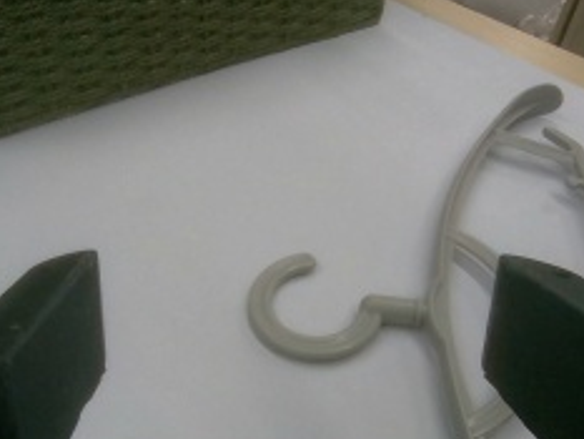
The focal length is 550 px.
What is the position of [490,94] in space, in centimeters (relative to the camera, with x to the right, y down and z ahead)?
(15.1, -9.6, 43.9)

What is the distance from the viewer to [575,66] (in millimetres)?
518

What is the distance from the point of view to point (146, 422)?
21.8 centimetres

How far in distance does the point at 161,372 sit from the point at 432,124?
266 mm

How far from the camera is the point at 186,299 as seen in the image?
26.7 cm

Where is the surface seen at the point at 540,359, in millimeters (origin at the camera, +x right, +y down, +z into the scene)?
(39, 23, 89)

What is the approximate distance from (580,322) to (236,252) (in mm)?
224

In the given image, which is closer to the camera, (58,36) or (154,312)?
(154,312)

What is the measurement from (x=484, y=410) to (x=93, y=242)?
0.210 metres

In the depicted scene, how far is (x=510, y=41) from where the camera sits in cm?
54.9

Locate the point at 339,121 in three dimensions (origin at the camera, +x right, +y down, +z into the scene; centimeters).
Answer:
(3.3, -6.9, 39.7)

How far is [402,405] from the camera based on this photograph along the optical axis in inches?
9.19

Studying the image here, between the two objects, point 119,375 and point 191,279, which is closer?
point 119,375

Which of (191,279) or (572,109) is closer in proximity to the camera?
(191,279)

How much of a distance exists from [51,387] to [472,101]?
0.409 metres

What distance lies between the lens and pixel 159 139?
368 millimetres

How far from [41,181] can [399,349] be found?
0.233 metres

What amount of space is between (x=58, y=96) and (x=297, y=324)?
0.779 feet

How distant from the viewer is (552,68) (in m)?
0.511

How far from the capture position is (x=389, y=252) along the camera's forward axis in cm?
30.2

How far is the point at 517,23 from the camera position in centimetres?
217.6

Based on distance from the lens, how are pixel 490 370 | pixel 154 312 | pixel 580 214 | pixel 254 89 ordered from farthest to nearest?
pixel 254 89, pixel 580 214, pixel 154 312, pixel 490 370

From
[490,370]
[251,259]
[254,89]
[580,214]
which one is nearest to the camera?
[490,370]
